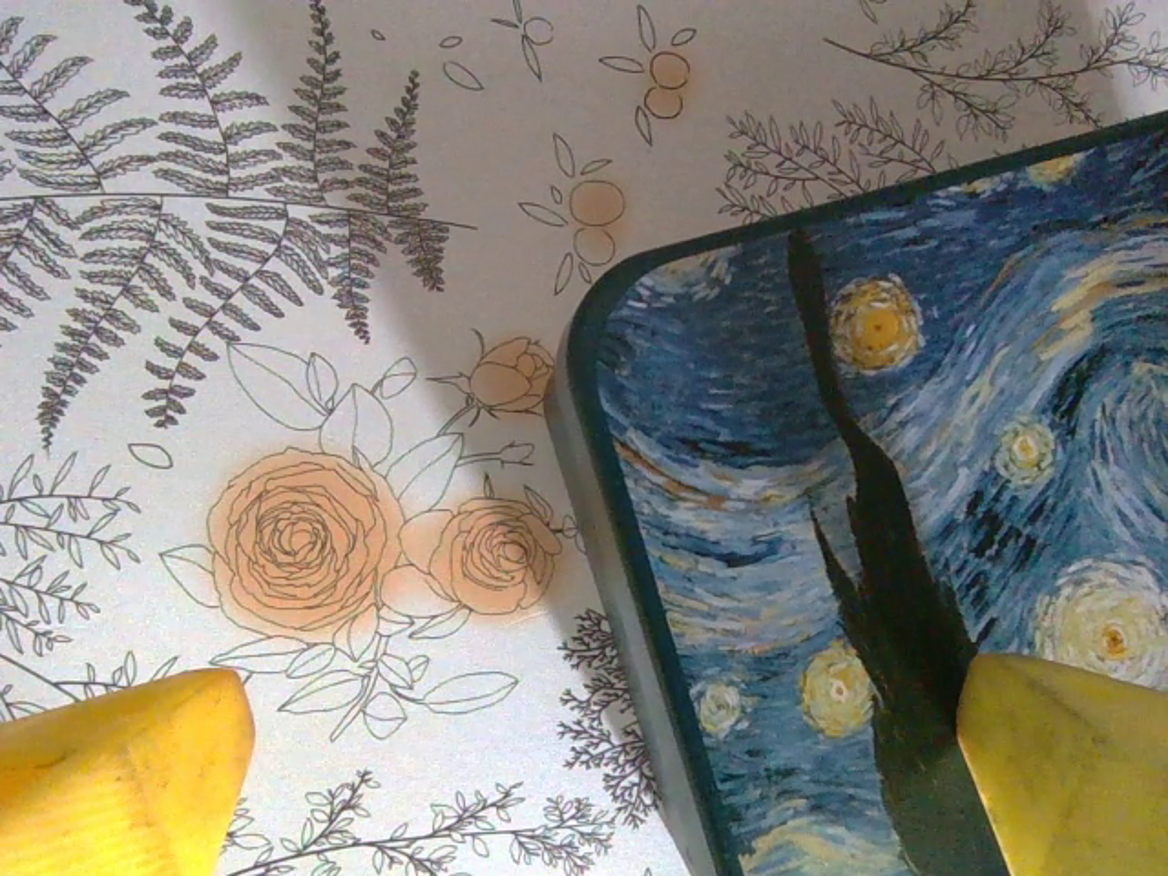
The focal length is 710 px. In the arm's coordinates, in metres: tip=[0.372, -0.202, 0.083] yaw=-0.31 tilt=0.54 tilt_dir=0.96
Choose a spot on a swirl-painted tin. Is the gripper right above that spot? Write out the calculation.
Swirl-painted tin: at (878, 455)
Spot straight below the gripper: (549, 610)
Gap right in the picture: about 0.035 m
Gap up in the picture: about 0.031 m
Picture right, in the arm's axes = (cos(yaw), sin(yaw)) = (cos(-0.31), sin(-0.31)) = (0.952, -0.305)
Picture up, in the arm's axes = (-sin(yaw), cos(yaw)) = (0.305, 0.952)
Move = gap right * picture right + gap up * picture up = 0.035 * (0.952, -0.305) + 0.031 * (0.305, 0.952) = (0.043, 0.019) m
New position = tip + move = (0.372, -0.202) + (0.043, 0.019) = (0.415, -0.183) m
Distance to move = sqrt(0.043^2 + 0.019^2) = 0.047 m
Lined up (within 0.02 m)? 0.047 >= 0.02, so no
